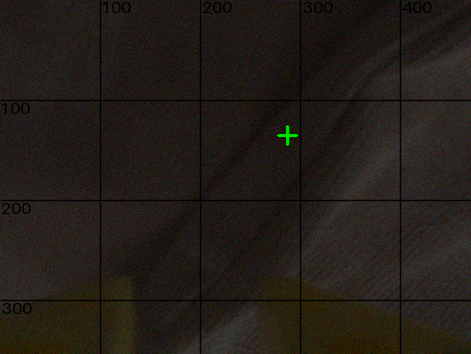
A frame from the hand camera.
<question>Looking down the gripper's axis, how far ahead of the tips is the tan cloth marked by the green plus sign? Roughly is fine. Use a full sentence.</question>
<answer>In the pointing direction, the distance still to close between the jaws and the tan cloth marked by the green plus sign is 2 cm.</answer>
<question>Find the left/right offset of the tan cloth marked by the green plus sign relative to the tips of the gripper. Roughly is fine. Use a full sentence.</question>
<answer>With respect to the gripper tips, the lateral displacement of the tan cloth marked by the green plus sign is 2 cm to the right.</answer>
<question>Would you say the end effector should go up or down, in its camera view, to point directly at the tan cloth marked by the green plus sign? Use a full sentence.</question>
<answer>For the jaws to point directly at the tan cloth marked by the green plus sign, the camera frame direction is up.</answer>
